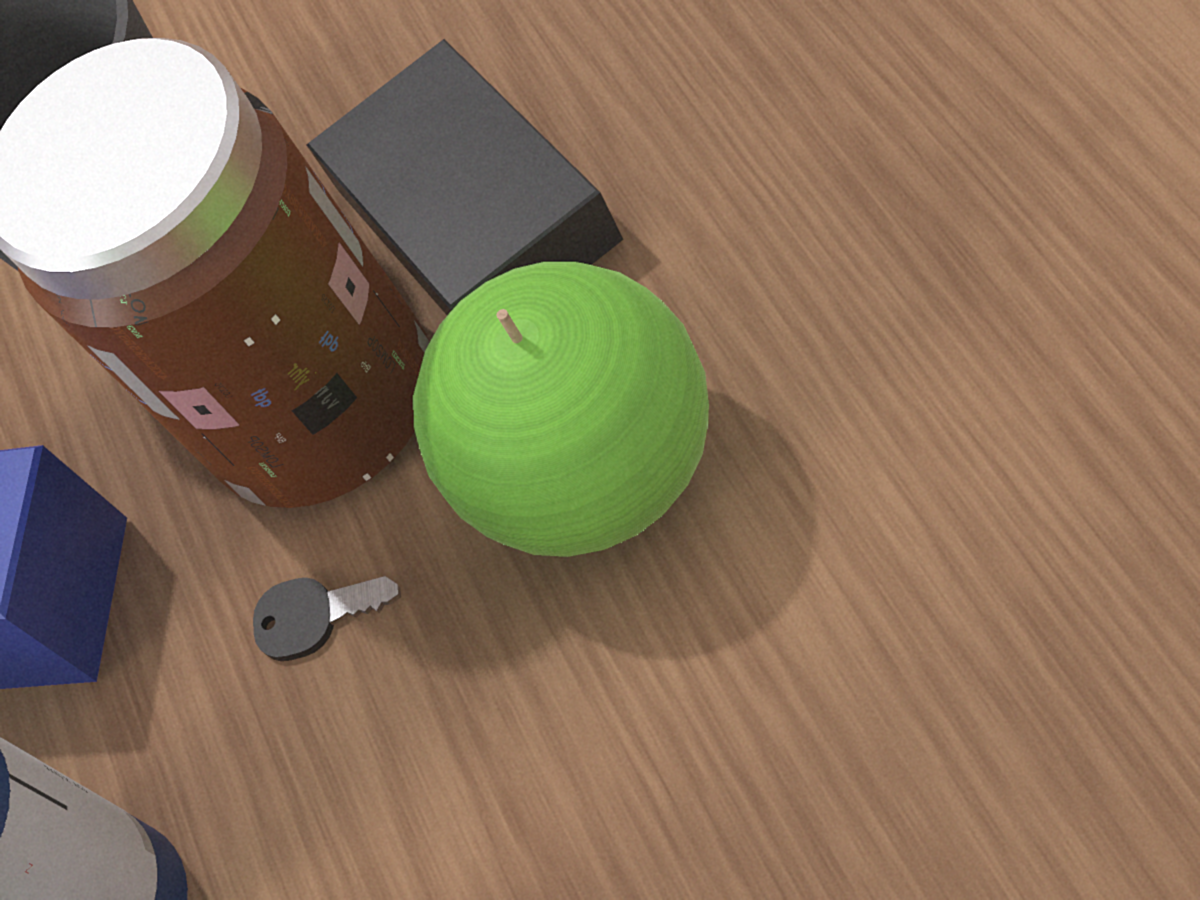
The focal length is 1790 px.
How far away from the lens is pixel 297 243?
1.318ft

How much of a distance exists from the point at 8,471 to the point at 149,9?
0.663 feet

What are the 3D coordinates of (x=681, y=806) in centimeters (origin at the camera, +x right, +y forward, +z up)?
(1.8, 40.1, -8.0)

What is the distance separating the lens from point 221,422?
1.397 ft

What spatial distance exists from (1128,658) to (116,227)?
0.23 m

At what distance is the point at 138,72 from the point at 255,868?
186mm

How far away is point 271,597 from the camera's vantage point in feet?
1.50

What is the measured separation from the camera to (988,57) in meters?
0.47

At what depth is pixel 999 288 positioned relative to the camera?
0.44 metres

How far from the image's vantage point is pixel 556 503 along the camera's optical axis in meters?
0.40

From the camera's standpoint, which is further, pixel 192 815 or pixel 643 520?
pixel 192 815

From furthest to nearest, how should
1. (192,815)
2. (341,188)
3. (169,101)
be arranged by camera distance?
(341,188) > (192,815) > (169,101)

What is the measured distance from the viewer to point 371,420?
1.469ft

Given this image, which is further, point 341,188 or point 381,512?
point 341,188

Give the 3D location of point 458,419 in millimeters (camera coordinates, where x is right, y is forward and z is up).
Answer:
(-31, 397, 7)

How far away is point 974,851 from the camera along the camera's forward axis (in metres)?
0.38

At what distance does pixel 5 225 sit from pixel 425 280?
4.54 inches

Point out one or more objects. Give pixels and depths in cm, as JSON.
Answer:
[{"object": "jar", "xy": [209, 271], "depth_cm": 38.6}, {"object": "key", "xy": [312, 613], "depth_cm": 45.1}]
